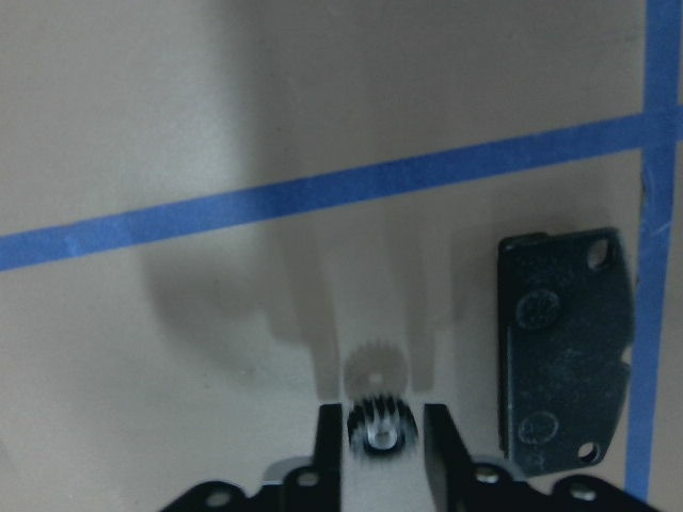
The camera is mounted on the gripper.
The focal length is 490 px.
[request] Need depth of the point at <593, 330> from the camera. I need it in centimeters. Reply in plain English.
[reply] 15.4cm or so.
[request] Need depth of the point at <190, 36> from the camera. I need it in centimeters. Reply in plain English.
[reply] 12.4cm or so.
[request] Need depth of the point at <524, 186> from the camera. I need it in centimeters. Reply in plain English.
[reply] 14.5cm or so.
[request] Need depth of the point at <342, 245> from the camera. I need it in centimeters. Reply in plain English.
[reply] 14.8cm or so.
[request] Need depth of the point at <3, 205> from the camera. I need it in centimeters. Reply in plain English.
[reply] 13.5cm or so.
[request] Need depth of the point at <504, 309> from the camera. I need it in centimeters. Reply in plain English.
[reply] 15.0cm or so.
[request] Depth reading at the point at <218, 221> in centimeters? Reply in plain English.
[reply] I'd say 14.2cm.
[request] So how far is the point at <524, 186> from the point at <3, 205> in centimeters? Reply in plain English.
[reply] 14.7cm or so.
